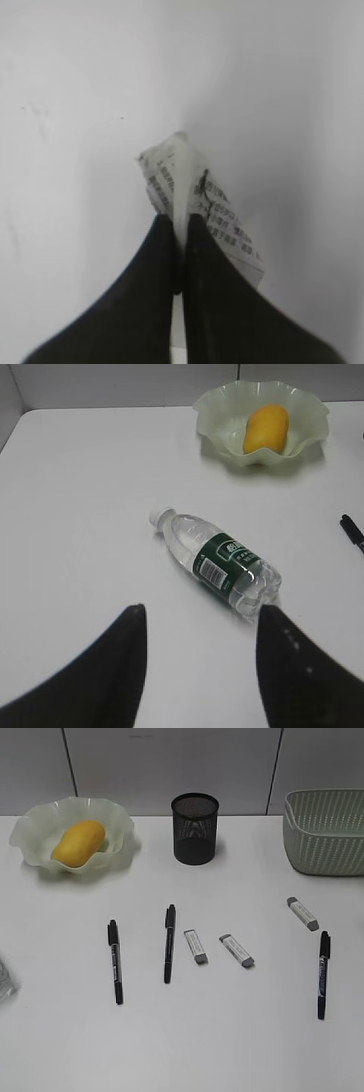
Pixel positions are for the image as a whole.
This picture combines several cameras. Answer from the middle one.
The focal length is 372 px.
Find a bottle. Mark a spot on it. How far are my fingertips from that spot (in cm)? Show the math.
Where the fingertips would meet: pixel (201, 643), depth ≈ 12.0 cm
Bottle: pixel (215, 559), depth ≈ 38.3 cm
Ahead = object depth - fingertip depth = 38.3 - 12.0 = 26.3 cm
Right of the fingertips ≈ 2.1 cm
Down from the fingertips ≈ -0.8 cm
Straight-line distance = sqrt(ahead^2 + right^2 + down^2) = sqrt(26.3^2 + 2.1^2 + (-0.8)^2) = 26.4 cm
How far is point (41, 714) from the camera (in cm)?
6.4
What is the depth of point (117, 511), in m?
0.506
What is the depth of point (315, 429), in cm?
57.1
